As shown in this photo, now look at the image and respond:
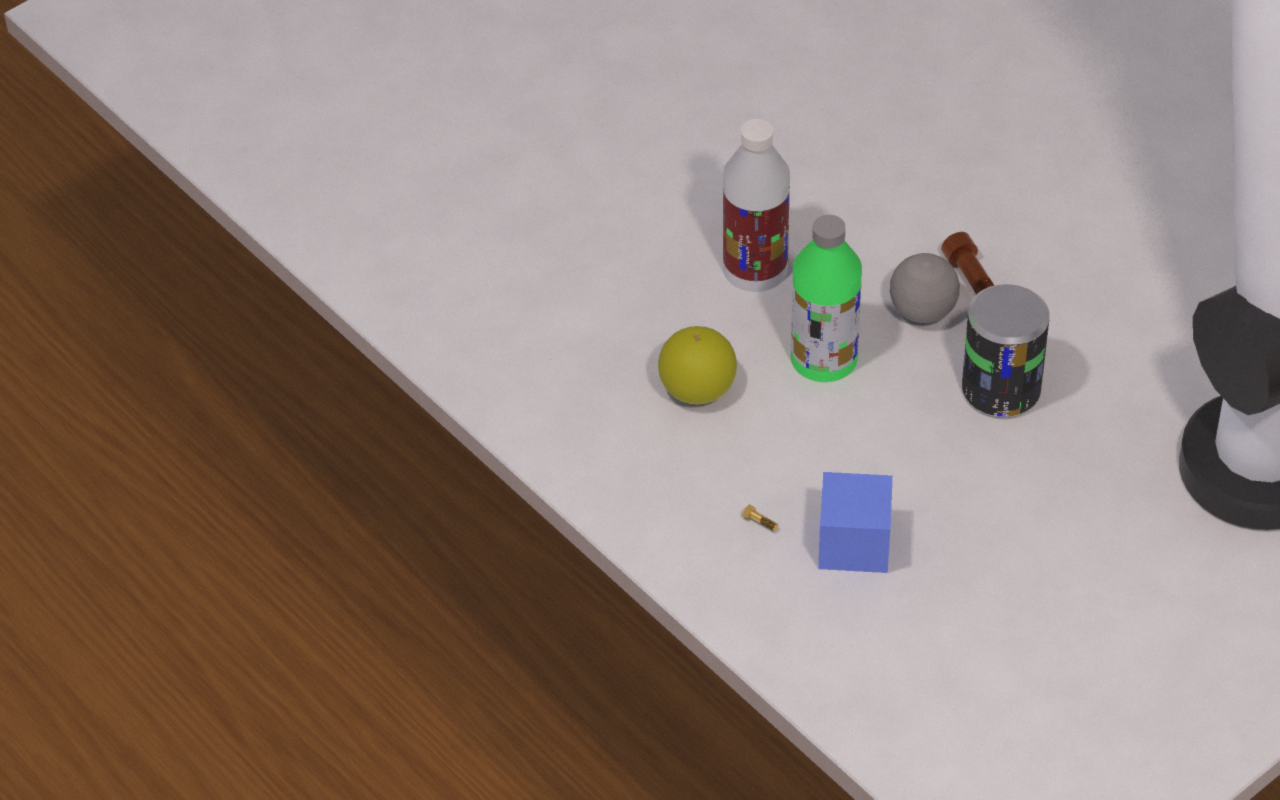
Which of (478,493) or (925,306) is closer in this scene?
(925,306)

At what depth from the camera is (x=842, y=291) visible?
9.525 ft

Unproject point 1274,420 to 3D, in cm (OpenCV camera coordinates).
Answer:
(55.7, 1.8, 279.7)

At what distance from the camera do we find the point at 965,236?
3.074 meters

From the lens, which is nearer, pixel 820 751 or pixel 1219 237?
pixel 820 751

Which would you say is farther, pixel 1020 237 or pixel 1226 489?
pixel 1020 237

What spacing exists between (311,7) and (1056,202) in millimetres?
814

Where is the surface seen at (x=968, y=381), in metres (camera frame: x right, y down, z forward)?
(0.304, -0.017, 2.951)

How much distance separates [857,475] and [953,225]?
0.389 metres

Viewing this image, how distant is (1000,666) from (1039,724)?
2.69 inches

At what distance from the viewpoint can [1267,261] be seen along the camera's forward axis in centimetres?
267.9

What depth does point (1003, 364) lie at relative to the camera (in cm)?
290.1

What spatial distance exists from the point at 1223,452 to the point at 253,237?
966 millimetres

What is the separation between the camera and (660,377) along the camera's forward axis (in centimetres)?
296.1

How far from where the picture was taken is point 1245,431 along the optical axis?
9.261 ft

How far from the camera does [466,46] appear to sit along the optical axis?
3.307 m

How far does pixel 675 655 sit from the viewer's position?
141.03 inches

